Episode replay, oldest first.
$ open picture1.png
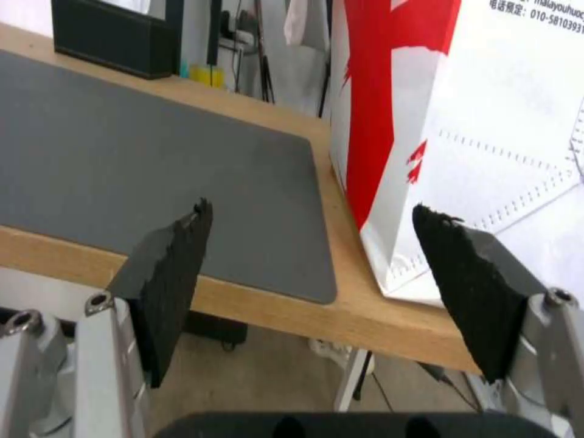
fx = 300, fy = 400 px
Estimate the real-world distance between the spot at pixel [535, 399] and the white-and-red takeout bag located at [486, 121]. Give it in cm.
~14.6 cm
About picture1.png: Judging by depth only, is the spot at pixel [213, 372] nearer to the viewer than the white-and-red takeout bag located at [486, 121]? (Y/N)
N
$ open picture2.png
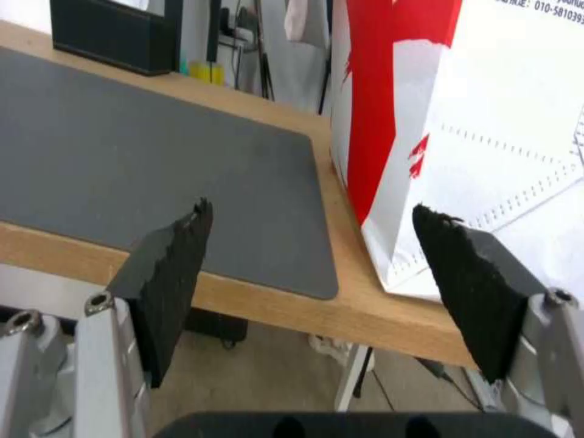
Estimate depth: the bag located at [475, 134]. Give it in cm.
~18.8 cm
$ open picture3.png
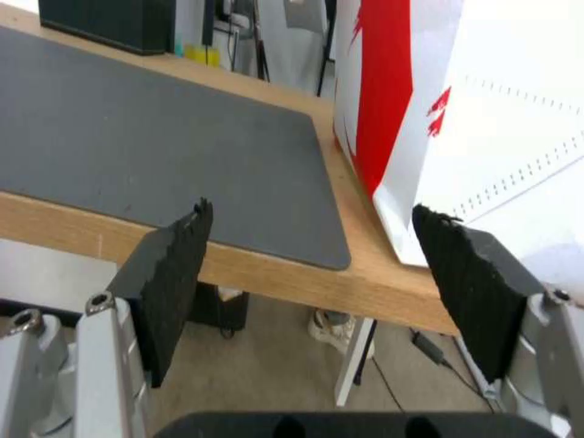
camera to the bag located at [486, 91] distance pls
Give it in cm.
~17.2 cm
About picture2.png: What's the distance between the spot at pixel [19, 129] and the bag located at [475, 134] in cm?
~39.8 cm
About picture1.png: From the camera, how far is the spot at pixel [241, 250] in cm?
~22.2 cm
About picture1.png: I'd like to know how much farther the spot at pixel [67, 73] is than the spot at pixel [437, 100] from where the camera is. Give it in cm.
~31.0 cm
